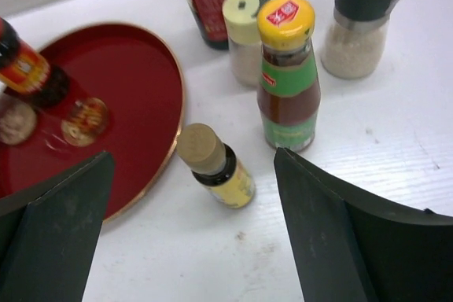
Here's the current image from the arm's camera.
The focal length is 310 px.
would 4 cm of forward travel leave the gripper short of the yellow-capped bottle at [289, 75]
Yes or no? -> Yes
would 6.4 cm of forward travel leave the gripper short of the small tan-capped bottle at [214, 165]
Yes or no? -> No
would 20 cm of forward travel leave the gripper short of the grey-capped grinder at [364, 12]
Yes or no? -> No
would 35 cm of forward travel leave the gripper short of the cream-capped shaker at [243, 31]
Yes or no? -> No
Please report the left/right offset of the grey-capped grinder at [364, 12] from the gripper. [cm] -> 14.3 cm right.
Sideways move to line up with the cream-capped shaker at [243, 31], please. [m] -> My estimate is 0.044 m right.
